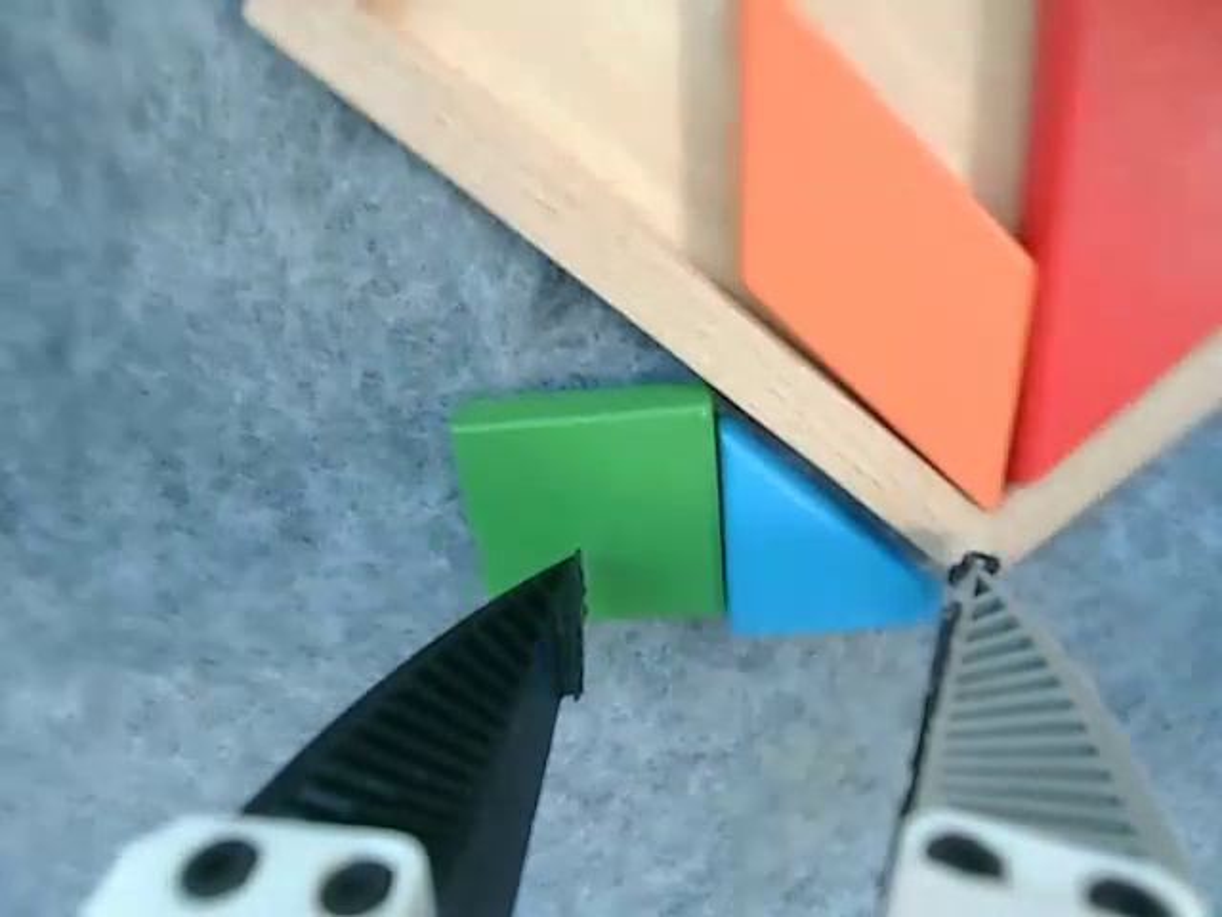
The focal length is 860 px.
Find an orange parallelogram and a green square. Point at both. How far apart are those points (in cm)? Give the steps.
Orange parallelogram: at (875, 258), depth ≈ 10.3 cm
Green square: at (604, 472), depth ≈ 11.6 cm
Gap across the image ≈ 4.1 cm
Depth gap = 11.6 - 10.3 = 1.3 cm
Total distance = √(gap across the image² + depth gap²) = √(4.1² + 1.3²) = 4.3 cm
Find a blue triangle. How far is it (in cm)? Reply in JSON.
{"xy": [812, 562], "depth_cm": 12.4}
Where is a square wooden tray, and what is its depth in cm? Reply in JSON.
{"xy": [579, 115], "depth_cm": 10.5}
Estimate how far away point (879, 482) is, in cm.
11.9
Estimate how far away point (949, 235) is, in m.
0.101
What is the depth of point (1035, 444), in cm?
11.2
